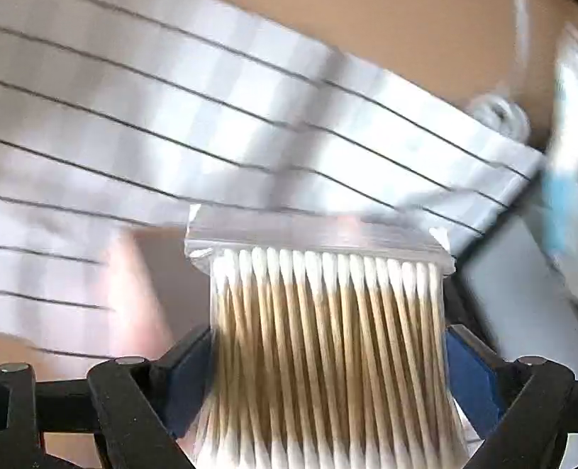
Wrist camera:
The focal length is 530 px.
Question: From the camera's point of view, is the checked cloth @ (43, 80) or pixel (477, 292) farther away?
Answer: My answer is pixel (477, 292).

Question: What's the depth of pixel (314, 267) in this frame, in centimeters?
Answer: Approximately 13.9 cm.

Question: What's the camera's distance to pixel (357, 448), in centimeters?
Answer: It's about 12.2 cm away.

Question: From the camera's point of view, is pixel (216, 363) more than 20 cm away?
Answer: No.

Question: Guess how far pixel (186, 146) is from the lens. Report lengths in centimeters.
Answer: 38.1 cm, roughly.

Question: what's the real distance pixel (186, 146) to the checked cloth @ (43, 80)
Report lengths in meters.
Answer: Looks like 0.117 m.

